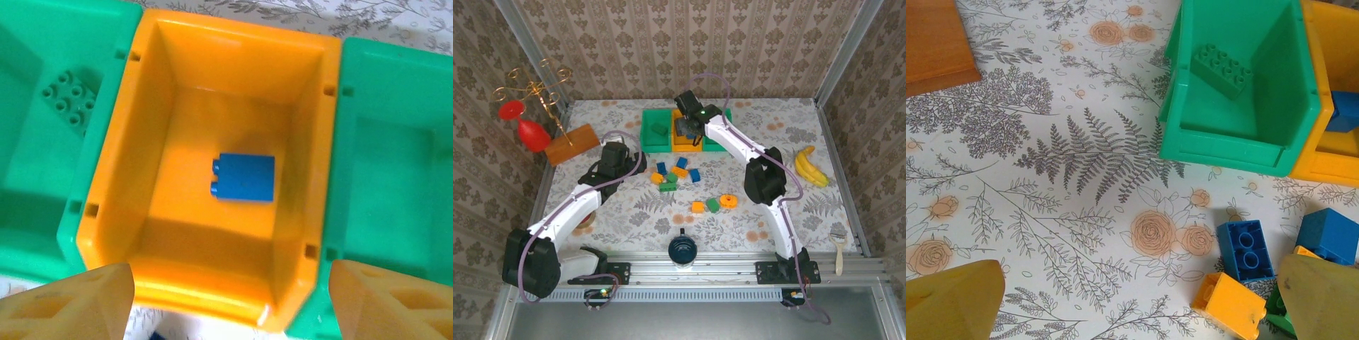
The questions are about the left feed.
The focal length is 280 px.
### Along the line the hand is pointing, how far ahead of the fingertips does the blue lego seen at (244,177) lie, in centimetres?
10.0cm.

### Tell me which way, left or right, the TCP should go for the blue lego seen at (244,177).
Right.

